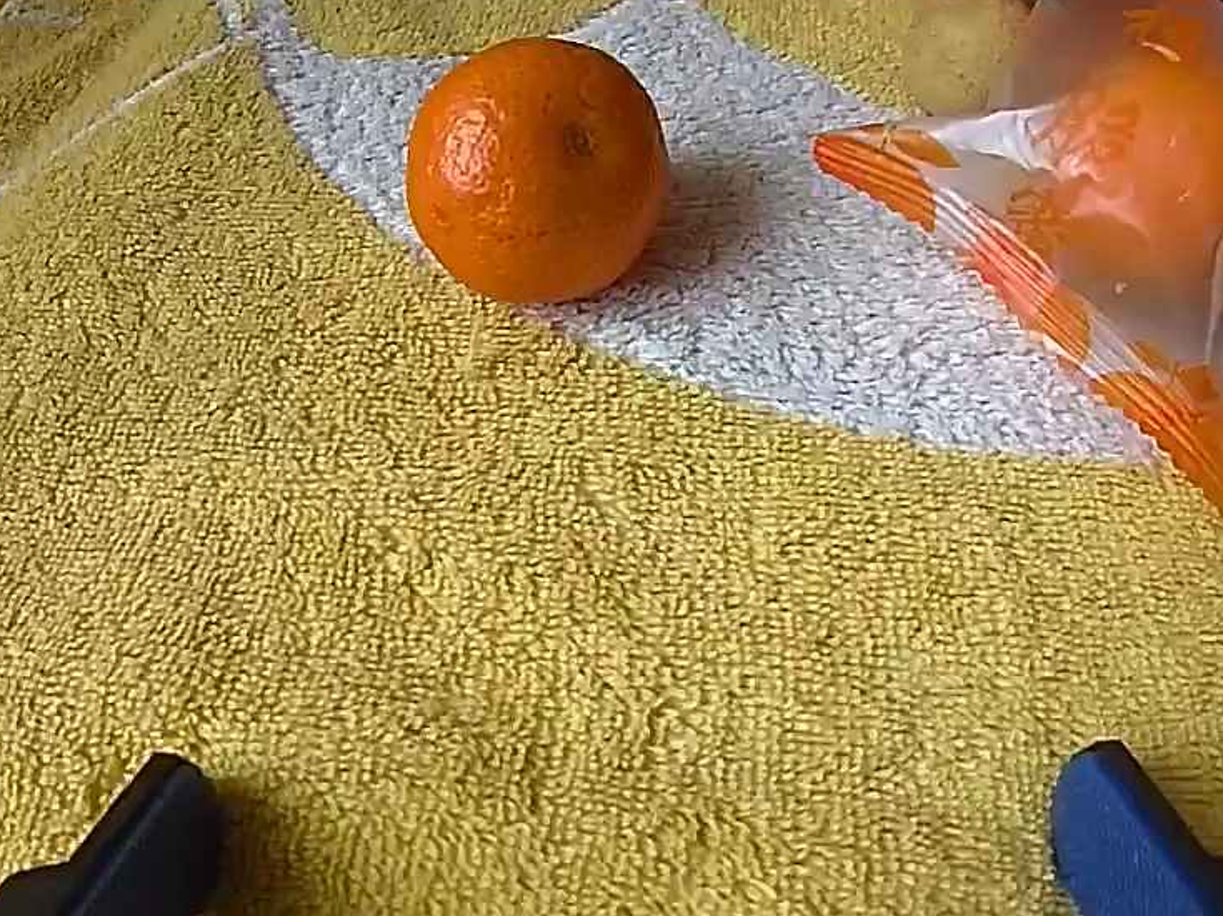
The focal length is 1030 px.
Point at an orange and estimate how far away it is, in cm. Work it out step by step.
Position in the image: (537, 170)
Endpoints: (407, 171), (667, 171)
Span in the image = 667 - 407 = 260 px
True span ≈ 3.7 cm
Distance from the camera = focal length · true span / span in the image = 1030 · 3.7 / 260 = 14.7 cm
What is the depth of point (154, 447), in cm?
14.4
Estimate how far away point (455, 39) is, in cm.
20.7
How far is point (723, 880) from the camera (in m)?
0.10
